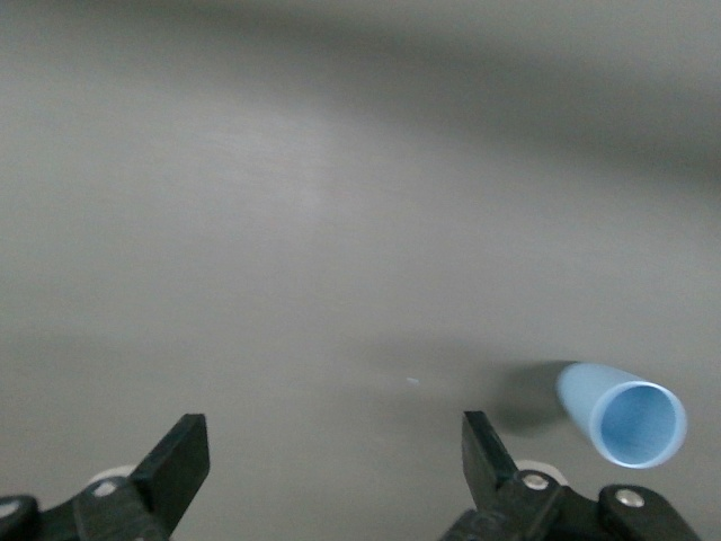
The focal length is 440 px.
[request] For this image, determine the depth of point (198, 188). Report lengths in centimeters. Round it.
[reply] 48 cm
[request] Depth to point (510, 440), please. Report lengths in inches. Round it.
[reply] 19 in
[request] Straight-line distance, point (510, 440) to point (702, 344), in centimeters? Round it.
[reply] 24 cm
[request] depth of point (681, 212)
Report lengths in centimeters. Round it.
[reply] 47 cm
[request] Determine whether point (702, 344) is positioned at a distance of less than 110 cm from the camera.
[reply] Yes
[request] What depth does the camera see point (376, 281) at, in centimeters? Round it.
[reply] 48 cm
